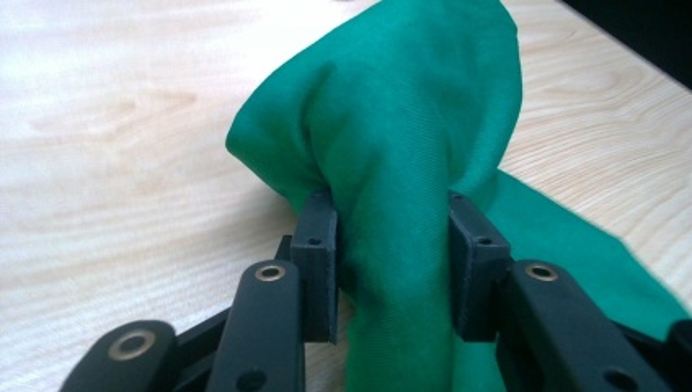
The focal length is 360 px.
1. 0.094 metres: is the surface at (565, 203) farther than that from the camera? (Y/N)
Y.
2. Which object, the surface at (59, 23) or the surface at (49, 293), has more distance to the camera?
The surface at (59, 23).
3. Quick one: depth of the surface at (266, 67)? No need to be exact.
0.19 metres.
4. Quick sanity check: the surface at (594, 252) more than 0.07 metres out from the camera? (Y/N)
Y.
